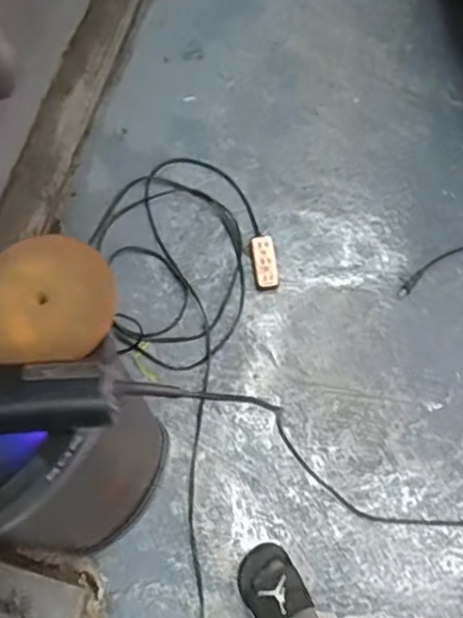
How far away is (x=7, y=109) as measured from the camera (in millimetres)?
1183

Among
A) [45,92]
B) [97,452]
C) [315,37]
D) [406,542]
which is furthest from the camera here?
[315,37]

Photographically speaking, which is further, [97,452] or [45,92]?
[45,92]

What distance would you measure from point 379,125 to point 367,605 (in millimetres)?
945

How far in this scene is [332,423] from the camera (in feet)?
3.87

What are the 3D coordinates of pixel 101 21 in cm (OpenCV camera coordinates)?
(-26.2, -57.6, 134.6)

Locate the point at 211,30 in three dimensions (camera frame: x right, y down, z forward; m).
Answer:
(-0.042, -0.584, 1.408)

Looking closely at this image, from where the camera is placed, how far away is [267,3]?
142.5 cm

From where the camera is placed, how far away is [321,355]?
1.23m

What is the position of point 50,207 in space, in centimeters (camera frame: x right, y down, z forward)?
(-34.9, -19.3, 126.4)

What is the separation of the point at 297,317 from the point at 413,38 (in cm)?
68.6

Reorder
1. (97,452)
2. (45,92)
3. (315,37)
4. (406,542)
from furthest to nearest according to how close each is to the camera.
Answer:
(315,37) > (45,92) > (406,542) > (97,452)

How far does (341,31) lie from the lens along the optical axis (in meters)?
1.43

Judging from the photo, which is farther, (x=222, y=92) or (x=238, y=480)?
(x=222, y=92)

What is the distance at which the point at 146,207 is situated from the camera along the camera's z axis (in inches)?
51.20

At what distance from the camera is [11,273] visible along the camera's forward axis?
0.65 m

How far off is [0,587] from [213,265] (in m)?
0.68

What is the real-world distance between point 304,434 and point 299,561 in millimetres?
223

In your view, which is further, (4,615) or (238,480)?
(238,480)

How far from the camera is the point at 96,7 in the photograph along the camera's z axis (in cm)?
134.7

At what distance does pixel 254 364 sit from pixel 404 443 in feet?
1.03

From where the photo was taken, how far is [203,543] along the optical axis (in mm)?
1097

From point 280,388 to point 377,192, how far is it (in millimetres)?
462
